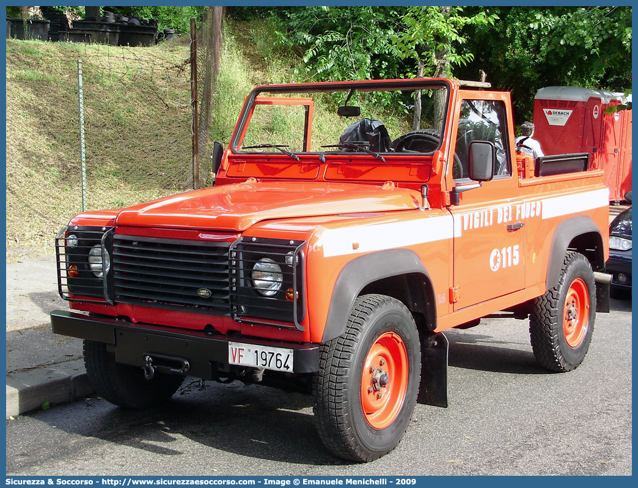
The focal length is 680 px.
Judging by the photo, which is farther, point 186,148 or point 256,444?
point 186,148

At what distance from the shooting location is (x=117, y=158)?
47.2ft

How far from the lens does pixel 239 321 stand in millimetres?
3730

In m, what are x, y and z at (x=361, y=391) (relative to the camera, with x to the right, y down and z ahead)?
(0.25, 0.85, 3.95)

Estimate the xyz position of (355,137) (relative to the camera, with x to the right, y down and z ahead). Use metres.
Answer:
(0.29, -0.85, 5.45)

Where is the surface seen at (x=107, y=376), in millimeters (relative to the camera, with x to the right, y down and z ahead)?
(-1443, 901, 4633)

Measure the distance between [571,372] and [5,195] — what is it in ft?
30.9

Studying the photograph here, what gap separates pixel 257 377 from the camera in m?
3.95

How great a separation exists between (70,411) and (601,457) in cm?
361

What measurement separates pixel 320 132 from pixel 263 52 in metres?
10.7

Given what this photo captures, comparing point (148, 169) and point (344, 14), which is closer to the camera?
point (148, 169)

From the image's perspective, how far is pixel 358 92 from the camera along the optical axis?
18.6 feet

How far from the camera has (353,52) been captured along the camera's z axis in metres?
15.6

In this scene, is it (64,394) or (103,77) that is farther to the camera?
(103,77)

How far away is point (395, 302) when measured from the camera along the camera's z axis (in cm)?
410

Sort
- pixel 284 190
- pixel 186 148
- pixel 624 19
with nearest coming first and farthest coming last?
pixel 284 190, pixel 624 19, pixel 186 148

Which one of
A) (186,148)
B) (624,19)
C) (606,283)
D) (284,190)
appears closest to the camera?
(284,190)

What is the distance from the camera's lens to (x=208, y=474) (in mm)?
3840

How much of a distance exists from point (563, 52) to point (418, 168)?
44.8 ft

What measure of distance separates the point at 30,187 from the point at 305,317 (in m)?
10.4

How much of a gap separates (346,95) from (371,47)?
34.4ft

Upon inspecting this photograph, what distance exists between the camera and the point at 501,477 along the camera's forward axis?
152 inches

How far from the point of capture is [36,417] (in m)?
4.76
